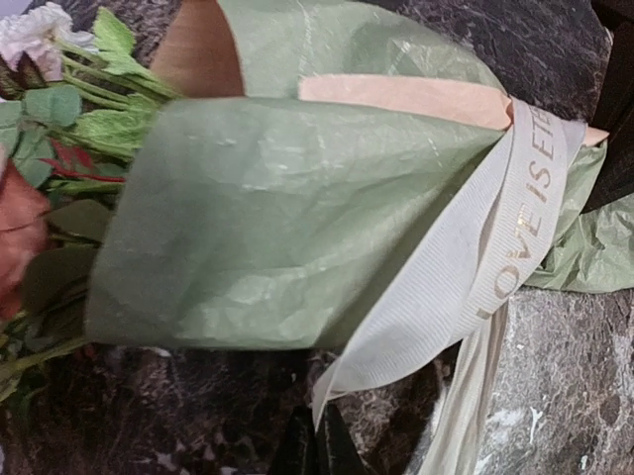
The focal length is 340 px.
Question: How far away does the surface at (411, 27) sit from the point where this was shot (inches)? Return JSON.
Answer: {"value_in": 4}

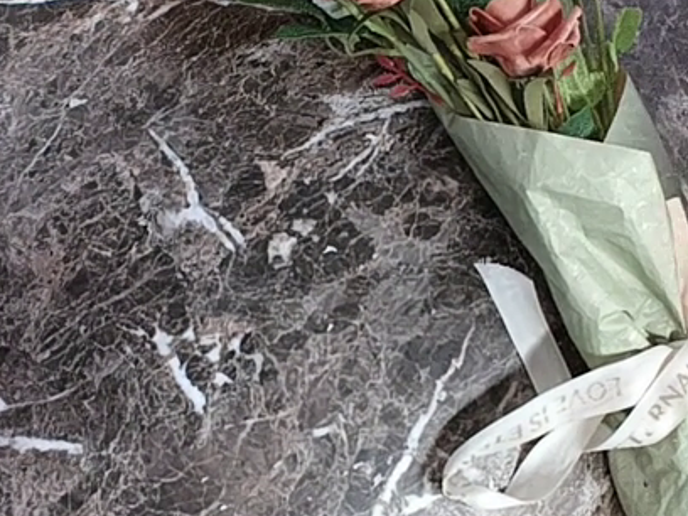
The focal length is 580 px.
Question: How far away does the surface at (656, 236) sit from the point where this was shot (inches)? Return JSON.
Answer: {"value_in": 9}

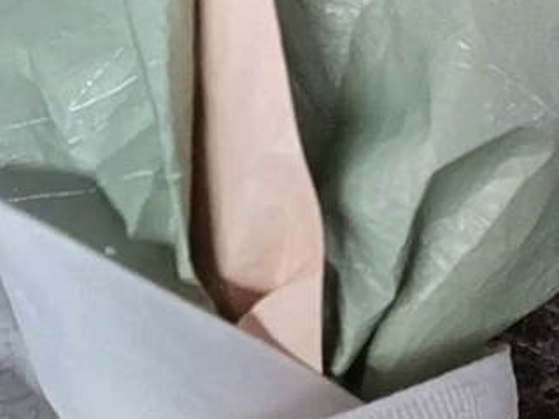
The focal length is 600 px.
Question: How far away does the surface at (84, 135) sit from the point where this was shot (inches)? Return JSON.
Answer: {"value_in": 3}

